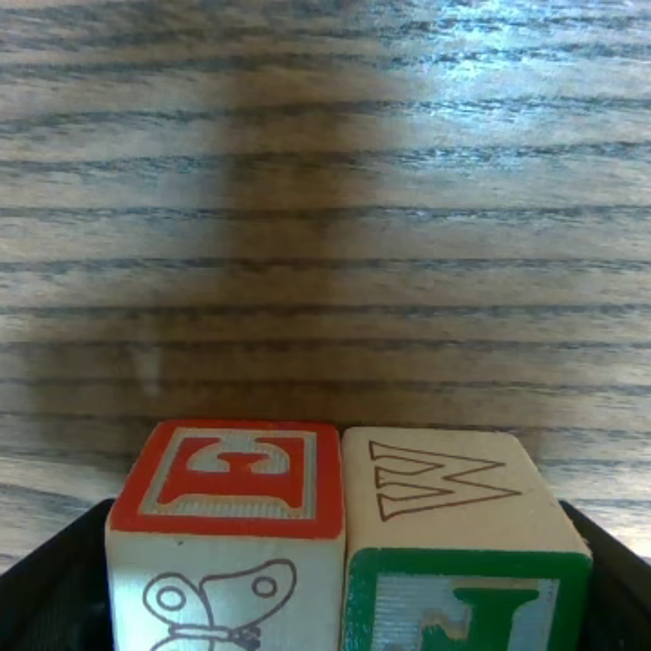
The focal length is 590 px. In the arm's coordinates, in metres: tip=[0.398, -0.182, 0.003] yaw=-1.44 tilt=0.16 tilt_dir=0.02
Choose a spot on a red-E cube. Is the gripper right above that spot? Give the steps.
Red-E cube: pixel (228, 525)
Going straight down, the gripper lands at: (314, 534)
Offset right in the picture ≈ -0.010 m
Offset up in the picture ≈ 0.014 m
Picture right, in the arm's axes = (cos(yaw), sin(yaw)) = (cos(-1.44), sin(-1.44)) = (0.130, -0.991)
Picture up, in the arm's axes = (-sin(yaw), cos(yaw)) = (0.991, 0.130)
Move = offset right × picture right + offset up × picture up = -0.010 × (0.130, -0.991) + 0.014 × (0.991, 0.130) = (0.013, 0.012) m
Goal = tip + move = (0.398, -0.182) + (0.013, 0.012) = (0.411, -0.170) m
Length of the move = √(0.013² + 0.012²) = 0.018 m
Lined up (within 0.02 m)? 0.018 < 0.02, so yes
